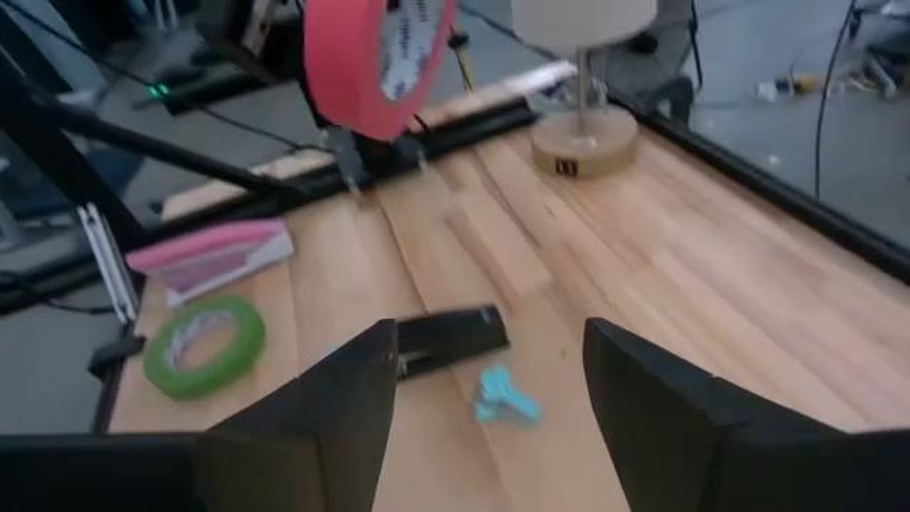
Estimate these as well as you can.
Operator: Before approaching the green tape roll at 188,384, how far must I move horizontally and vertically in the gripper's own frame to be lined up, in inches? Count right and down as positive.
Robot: (-10.5, 8.5)
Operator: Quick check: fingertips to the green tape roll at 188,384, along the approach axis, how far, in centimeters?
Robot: 27.9
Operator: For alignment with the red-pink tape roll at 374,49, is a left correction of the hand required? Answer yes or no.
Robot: Yes.
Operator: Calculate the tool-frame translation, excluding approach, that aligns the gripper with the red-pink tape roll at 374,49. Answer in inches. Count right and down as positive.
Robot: (-1.6, -2.7)
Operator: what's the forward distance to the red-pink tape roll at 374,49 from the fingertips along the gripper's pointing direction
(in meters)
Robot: 0.109
